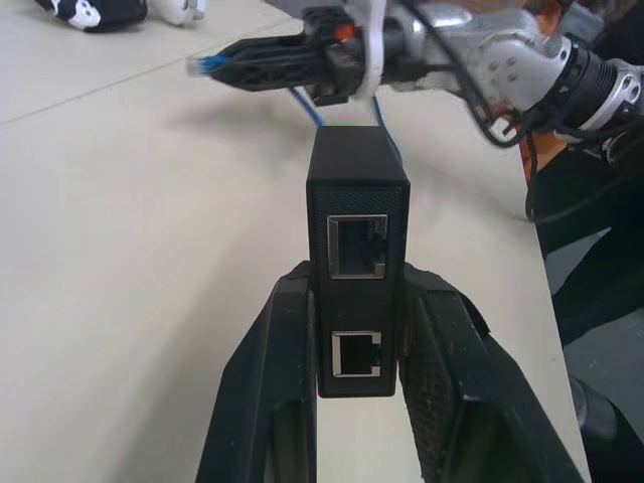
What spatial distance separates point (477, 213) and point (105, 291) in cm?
30.6

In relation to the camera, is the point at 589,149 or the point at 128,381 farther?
the point at 589,149

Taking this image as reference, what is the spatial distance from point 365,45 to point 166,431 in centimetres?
24.3

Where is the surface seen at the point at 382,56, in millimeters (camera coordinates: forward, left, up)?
(261, -40, 124)

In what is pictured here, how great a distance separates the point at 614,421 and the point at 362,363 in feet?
1.285

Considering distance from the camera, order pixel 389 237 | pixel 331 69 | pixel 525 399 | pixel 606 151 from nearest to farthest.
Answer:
pixel 525 399 → pixel 389 237 → pixel 331 69 → pixel 606 151

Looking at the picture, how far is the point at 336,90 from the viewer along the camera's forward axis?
0.279 m

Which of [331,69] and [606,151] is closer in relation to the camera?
[331,69]

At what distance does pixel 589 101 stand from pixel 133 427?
1.150 feet

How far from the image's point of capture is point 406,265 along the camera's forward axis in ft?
0.298

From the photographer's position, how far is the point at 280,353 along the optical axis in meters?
0.064

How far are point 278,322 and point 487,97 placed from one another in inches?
11.69

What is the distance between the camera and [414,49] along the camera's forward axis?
0.273 m

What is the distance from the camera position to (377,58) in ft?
0.849

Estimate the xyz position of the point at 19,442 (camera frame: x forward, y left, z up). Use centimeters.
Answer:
(13.9, 10.7, -7.0)

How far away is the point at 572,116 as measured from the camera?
0.982 feet

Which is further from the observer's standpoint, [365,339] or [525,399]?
[365,339]

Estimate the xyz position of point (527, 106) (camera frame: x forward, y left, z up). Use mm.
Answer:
(302, -157, 106)

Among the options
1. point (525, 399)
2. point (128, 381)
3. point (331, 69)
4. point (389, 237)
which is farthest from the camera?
point (331, 69)

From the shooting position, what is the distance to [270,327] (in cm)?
6.8

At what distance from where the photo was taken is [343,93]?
11.16 inches

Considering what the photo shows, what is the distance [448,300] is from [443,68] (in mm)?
260

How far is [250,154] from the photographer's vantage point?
0.306 metres
